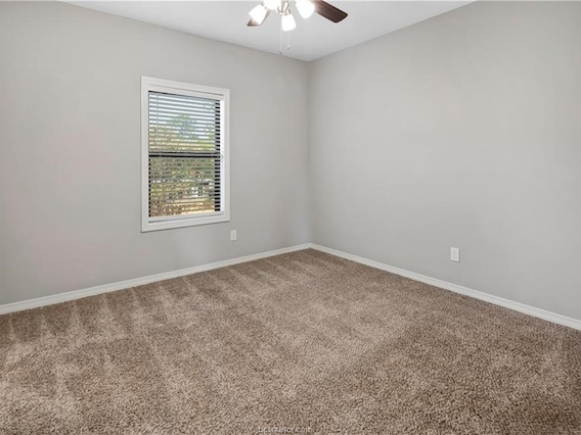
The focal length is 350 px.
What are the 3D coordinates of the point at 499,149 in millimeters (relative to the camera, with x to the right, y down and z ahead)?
(1718, -559, 2918)

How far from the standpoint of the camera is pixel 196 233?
3.87 m

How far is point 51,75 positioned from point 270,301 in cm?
264

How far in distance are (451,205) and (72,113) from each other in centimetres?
348

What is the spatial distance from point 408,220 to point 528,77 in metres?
1.58

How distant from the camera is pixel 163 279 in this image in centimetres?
364

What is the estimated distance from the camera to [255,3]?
3017mm

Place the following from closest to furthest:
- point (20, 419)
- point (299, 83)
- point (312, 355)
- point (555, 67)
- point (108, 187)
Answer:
point (20, 419)
point (312, 355)
point (555, 67)
point (108, 187)
point (299, 83)

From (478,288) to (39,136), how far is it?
3.97 metres

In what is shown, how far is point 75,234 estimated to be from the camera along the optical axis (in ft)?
10.1

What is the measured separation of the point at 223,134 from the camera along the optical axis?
3997 millimetres

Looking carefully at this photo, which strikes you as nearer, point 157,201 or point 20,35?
point 20,35

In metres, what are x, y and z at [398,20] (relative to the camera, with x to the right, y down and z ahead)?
(1.03, -1.89, 3.39)

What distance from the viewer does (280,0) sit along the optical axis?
2.31 m

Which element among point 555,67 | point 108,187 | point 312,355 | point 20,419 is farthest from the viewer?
point 108,187

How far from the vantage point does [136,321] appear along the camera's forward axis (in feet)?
8.76

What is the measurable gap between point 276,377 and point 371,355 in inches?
24.7

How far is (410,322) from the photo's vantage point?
8.75 feet

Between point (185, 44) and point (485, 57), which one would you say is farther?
point (185, 44)

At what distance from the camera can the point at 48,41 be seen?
9.39 feet

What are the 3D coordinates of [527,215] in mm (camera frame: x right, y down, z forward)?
(1861, -12, 2795)

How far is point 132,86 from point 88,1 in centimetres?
71
